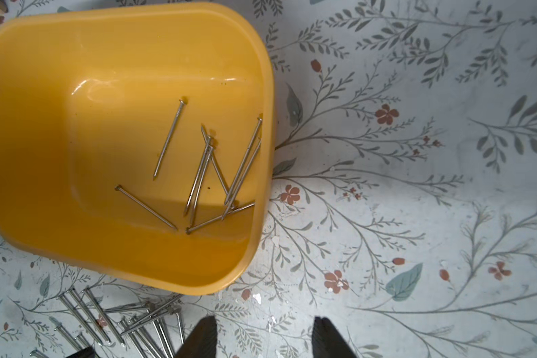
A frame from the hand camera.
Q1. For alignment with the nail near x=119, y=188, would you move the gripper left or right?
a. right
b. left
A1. b

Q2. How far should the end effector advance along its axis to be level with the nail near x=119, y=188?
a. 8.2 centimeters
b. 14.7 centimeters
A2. b

